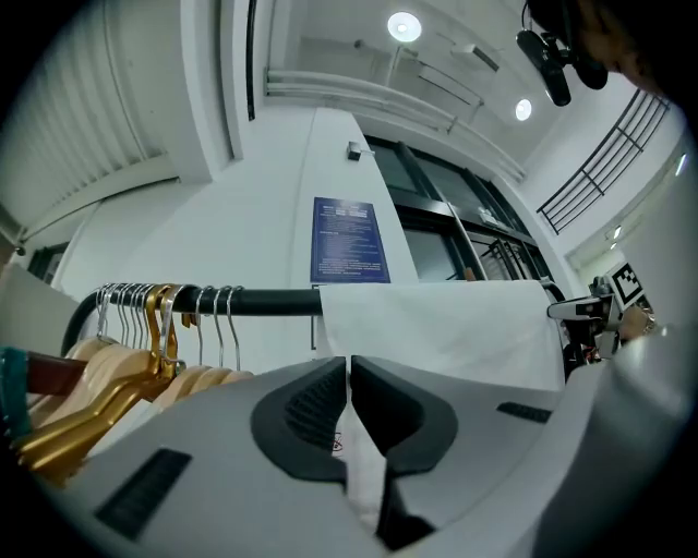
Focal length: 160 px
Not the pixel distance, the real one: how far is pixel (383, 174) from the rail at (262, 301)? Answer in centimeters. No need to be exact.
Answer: around 229 centimeters
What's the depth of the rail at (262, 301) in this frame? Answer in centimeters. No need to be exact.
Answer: around 13 centimeters
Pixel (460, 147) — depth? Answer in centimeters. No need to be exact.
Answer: around 245 centimeters
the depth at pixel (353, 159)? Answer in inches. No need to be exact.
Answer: around 40 inches
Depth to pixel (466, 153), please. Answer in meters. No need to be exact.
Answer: around 2.46 meters
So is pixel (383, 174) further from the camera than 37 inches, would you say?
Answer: yes
